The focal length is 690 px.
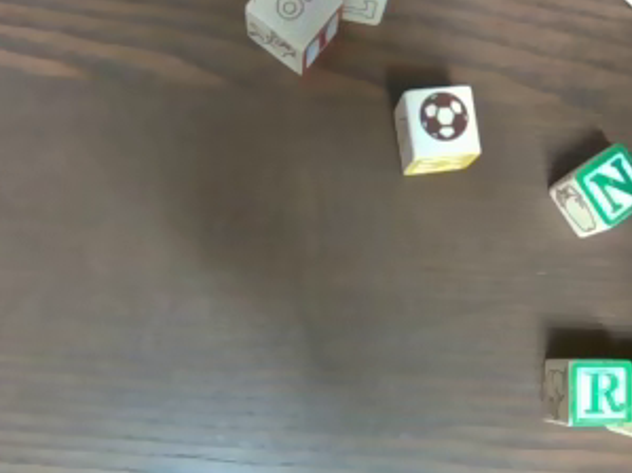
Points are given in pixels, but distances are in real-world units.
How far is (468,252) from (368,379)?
2.96 inches

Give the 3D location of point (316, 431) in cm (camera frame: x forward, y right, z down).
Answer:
(30.3, 0.0, 8.7)

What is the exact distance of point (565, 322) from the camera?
315 mm

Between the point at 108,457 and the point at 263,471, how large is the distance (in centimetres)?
6.5

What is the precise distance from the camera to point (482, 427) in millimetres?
306

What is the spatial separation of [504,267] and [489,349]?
0.040 meters

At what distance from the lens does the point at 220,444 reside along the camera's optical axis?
30.2 cm

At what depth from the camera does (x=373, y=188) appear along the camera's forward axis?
32.1 cm

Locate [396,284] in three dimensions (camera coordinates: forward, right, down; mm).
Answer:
(315, 38, 22)

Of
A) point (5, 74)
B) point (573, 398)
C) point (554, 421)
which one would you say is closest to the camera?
point (573, 398)

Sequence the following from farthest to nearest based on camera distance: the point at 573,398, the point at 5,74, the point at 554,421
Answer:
the point at 5,74
the point at 554,421
the point at 573,398

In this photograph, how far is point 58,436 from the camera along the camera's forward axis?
0.300 m

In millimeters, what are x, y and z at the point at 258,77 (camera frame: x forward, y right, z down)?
(327, -25, -72)

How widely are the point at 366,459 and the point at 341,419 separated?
0.021m

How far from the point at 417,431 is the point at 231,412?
0.084 metres

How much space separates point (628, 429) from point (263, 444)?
16.1cm

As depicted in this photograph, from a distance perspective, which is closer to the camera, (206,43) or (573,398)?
(573,398)

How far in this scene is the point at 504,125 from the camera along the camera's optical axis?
12.93 inches

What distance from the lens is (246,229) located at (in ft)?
1.038

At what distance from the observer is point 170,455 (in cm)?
30.0

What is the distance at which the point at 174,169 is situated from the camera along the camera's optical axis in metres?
0.320

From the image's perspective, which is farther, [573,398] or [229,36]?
[229,36]
